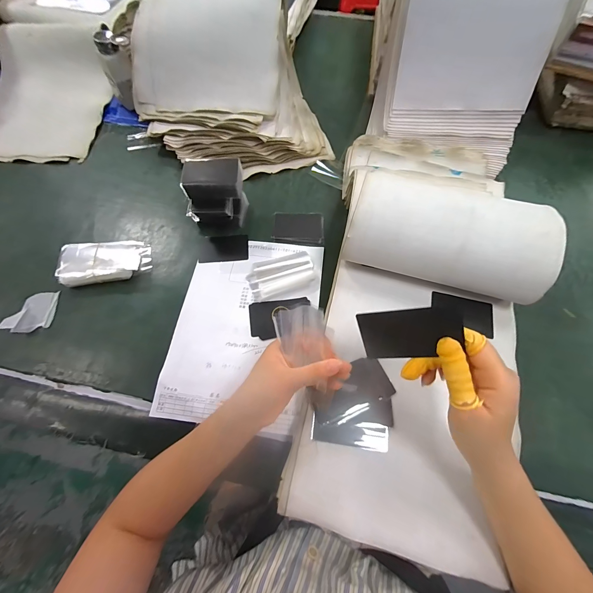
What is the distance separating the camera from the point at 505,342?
38.1 centimetres

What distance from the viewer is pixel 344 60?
2.427 feet

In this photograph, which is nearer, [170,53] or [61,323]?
[61,323]

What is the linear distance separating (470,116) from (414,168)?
158 mm

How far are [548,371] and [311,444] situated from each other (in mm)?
358

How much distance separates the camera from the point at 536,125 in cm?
62.5

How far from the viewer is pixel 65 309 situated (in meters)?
0.449

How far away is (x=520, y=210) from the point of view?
14.56 inches

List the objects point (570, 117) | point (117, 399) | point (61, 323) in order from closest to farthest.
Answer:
point (117, 399), point (61, 323), point (570, 117)

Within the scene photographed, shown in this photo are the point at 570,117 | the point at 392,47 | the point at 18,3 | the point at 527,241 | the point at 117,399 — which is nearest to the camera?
the point at 527,241

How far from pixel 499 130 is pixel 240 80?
52.1 cm

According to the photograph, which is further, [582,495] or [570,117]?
[570,117]

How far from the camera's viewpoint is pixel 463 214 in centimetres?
35.5

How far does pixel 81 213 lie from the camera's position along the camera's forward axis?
51.4 cm

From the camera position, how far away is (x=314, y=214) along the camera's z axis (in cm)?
52.2

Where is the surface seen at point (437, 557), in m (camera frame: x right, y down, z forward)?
(0.142, 0.263, 0.285)

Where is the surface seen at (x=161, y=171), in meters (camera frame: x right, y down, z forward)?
(-0.276, -0.254, 0.579)

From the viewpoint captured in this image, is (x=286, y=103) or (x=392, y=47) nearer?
(x=392, y=47)

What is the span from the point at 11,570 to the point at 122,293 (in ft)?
3.669

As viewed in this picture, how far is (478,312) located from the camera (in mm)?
401

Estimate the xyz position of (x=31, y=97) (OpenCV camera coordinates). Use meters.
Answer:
(-0.617, -0.464, 0.661)

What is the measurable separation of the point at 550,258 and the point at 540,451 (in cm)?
24.4

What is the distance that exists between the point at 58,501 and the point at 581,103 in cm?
180.8
